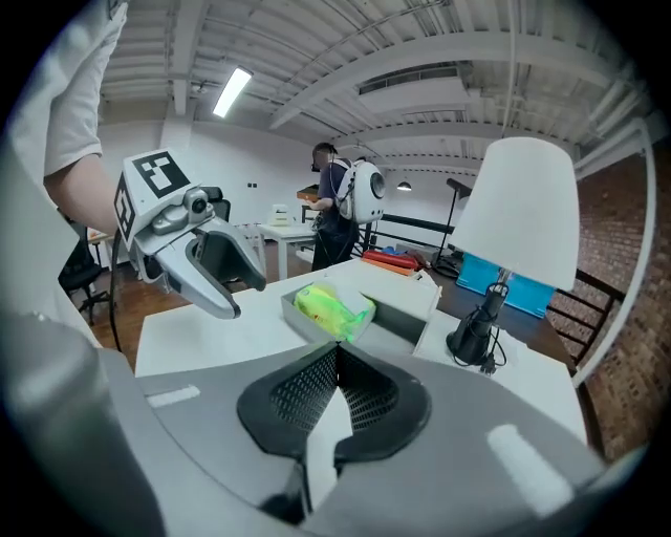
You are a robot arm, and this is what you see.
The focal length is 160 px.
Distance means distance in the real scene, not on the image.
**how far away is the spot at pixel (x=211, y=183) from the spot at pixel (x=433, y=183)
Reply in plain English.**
About 5.901m apart.

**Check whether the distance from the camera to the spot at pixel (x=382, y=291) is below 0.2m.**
no

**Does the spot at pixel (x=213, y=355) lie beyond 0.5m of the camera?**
no

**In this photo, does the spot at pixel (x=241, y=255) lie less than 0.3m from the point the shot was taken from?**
yes

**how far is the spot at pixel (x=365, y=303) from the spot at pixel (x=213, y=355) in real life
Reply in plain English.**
It's about 0.267m.

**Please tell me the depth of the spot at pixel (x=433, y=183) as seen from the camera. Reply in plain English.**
4.196m, roughly.

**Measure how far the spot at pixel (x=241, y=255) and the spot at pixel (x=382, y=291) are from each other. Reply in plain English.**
Around 0.261m.

